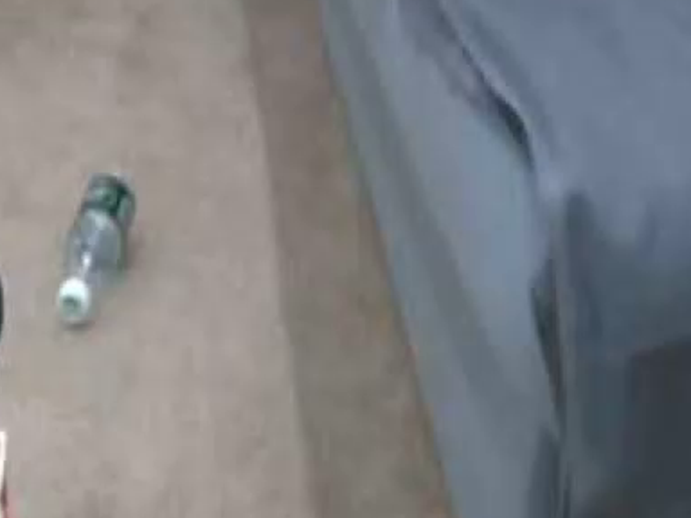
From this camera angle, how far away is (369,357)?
903 mm

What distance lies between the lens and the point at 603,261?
1.434 feet

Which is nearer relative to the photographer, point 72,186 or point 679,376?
point 679,376

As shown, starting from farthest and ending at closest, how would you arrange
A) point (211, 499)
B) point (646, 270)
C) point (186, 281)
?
point (186, 281) → point (211, 499) → point (646, 270)

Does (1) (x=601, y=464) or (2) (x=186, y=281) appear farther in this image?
(2) (x=186, y=281)

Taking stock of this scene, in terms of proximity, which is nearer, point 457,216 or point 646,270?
point 646,270

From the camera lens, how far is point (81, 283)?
895 mm

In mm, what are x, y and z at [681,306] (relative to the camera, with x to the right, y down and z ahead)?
(164, 18, 439)

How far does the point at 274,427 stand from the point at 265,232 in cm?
28.0

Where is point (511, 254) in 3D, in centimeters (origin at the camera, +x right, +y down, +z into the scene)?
(9.3, -0.1, 50.3)

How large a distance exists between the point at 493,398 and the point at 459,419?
0.10m

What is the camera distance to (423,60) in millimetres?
690

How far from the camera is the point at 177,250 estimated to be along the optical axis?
3.355 ft

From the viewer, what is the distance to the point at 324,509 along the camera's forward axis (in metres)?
0.75

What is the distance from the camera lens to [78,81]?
4.397 ft

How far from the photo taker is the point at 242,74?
4.559 ft

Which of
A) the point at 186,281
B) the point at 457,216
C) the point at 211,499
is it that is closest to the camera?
the point at 457,216

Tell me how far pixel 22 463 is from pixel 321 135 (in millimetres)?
613

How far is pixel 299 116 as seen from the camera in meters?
1.29

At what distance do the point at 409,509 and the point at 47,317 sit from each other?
425mm

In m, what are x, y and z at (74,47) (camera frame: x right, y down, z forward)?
(-0.455, -0.264, 1.442)

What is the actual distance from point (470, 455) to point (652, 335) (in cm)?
25.6

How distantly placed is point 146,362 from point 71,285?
102mm
